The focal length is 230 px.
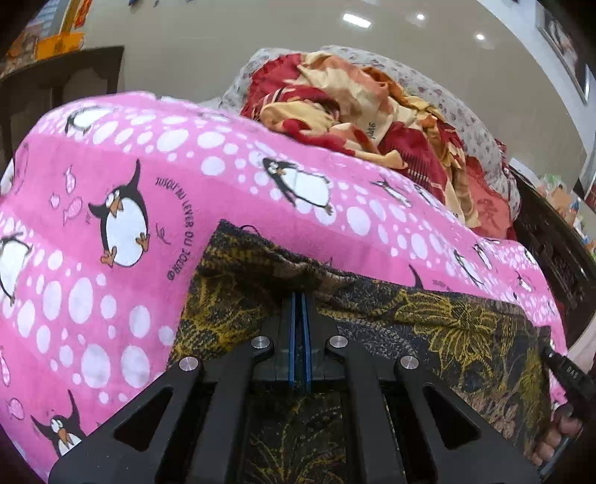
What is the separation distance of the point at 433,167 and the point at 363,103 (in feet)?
0.874

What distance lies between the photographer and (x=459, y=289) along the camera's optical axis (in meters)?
0.149

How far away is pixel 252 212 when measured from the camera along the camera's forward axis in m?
0.113

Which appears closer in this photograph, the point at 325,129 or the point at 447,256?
the point at 447,256

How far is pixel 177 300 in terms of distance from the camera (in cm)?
9.6

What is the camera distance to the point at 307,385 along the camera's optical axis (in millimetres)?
64

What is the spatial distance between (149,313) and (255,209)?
0.246 feet

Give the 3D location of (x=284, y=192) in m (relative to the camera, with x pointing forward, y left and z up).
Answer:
(0.126, 0.006, 0.029)

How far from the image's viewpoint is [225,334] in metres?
0.087

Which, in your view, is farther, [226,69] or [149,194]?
[226,69]

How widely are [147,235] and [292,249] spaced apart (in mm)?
75

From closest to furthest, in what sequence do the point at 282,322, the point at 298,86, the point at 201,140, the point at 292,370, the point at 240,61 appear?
the point at 292,370 → the point at 282,322 → the point at 201,140 → the point at 298,86 → the point at 240,61

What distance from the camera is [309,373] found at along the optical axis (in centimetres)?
6.5

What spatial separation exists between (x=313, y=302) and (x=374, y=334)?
0.115 feet

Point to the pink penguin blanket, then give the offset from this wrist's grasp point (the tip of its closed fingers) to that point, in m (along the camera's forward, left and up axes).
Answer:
[156,208], offset (-0.029, 0.071, 0.053)

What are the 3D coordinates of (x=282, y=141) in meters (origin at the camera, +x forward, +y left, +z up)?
(0.202, 0.012, 0.097)

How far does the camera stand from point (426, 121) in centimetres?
53.9

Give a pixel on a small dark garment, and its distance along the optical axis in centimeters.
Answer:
[440,328], 10.9 centimeters

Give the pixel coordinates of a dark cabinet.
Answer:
[63, 82]

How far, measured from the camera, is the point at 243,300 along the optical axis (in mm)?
96
